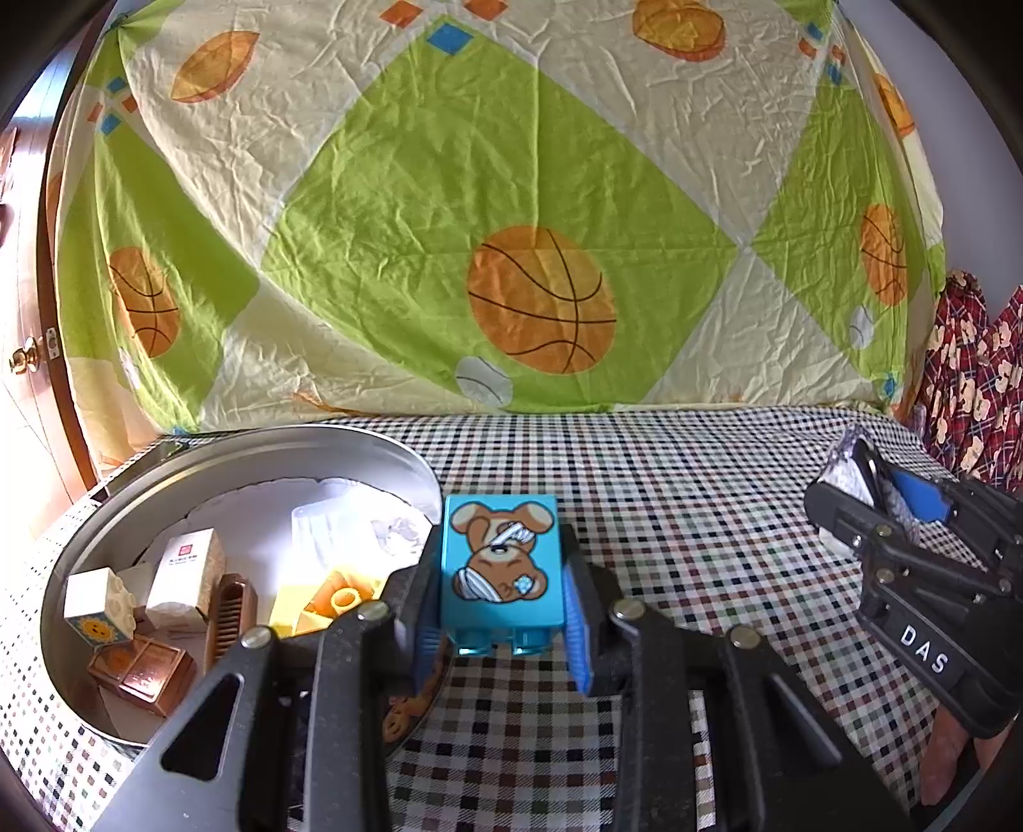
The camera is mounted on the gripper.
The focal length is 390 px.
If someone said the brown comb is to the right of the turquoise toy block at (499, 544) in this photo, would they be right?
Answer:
no
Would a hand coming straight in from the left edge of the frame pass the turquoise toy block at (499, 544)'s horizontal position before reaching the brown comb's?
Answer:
no
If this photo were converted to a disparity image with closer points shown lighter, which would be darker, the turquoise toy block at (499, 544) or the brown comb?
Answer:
the brown comb
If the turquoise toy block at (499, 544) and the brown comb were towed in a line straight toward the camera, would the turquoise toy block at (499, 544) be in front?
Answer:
yes
